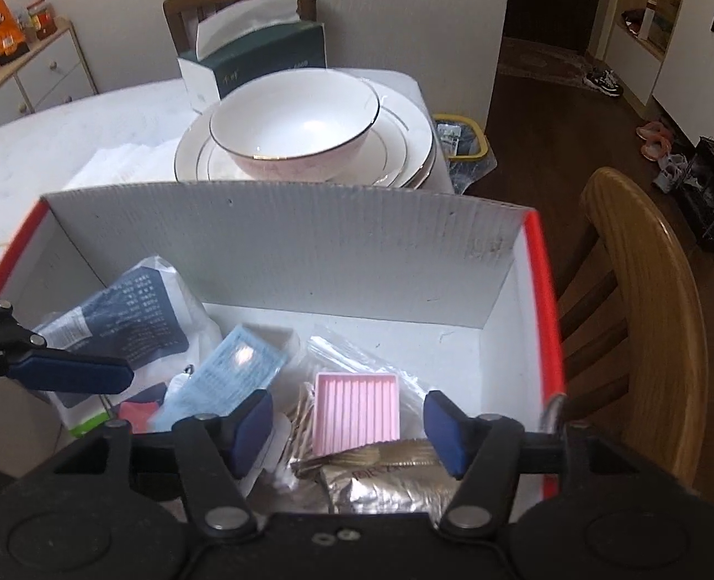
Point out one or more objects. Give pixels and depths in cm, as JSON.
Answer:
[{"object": "tissue box", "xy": [271, 59], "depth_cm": 37.7}, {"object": "pink tray", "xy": [359, 410], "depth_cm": 20.6}, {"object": "white worktop", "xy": [44, 148], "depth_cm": 42.5}, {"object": "bowl", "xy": [298, 120], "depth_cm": 28.6}, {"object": "red-edged box", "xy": [282, 253], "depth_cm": 21.8}]

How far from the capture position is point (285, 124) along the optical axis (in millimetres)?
286

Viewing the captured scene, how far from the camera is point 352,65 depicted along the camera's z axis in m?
1.073

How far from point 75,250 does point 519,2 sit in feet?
9.245

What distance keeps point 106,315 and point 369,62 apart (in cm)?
111.3

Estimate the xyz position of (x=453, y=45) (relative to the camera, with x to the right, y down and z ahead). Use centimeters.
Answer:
(27.4, -69.4, 99.7)

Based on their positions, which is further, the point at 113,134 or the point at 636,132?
the point at 636,132

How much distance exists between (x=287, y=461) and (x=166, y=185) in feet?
0.495

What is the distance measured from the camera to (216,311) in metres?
0.266

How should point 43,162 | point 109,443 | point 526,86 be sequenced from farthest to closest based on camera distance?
point 526,86 → point 43,162 → point 109,443

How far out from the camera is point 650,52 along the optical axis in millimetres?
1563

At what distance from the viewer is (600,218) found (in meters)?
0.350

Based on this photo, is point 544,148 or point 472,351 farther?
point 544,148

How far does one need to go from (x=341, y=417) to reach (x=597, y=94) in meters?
2.569

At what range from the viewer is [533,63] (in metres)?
2.058

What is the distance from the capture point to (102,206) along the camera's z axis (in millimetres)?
200

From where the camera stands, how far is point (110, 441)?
7.5cm

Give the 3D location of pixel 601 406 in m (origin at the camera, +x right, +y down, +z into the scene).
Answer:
(0.226, 0.106, 0.321)
